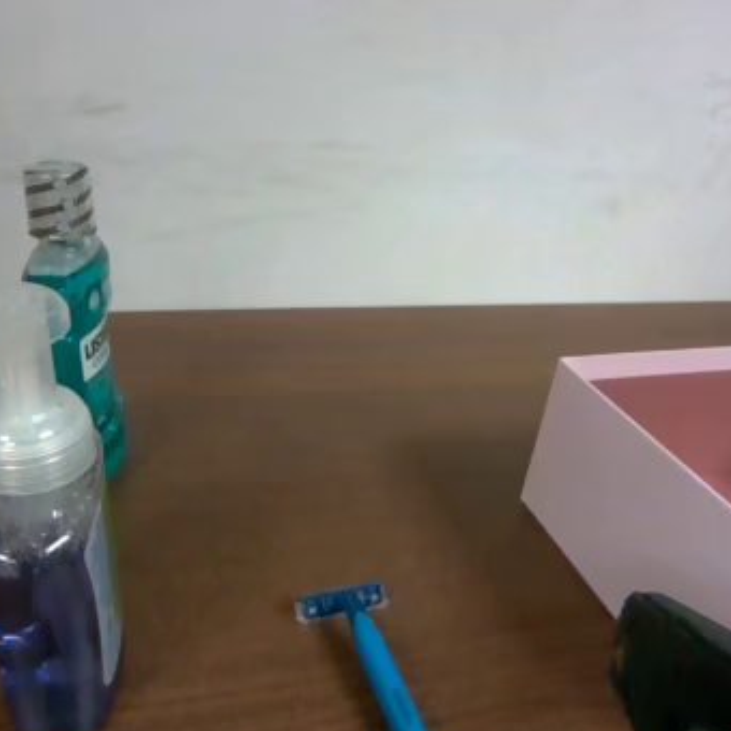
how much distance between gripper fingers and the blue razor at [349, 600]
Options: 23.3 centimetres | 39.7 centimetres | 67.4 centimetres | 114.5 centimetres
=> 23.3 centimetres
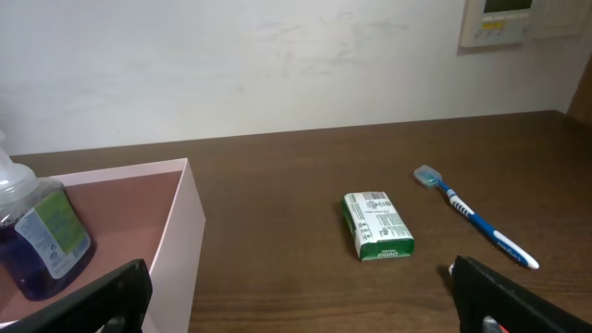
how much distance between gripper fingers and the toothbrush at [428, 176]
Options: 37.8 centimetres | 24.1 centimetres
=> 37.8 centimetres
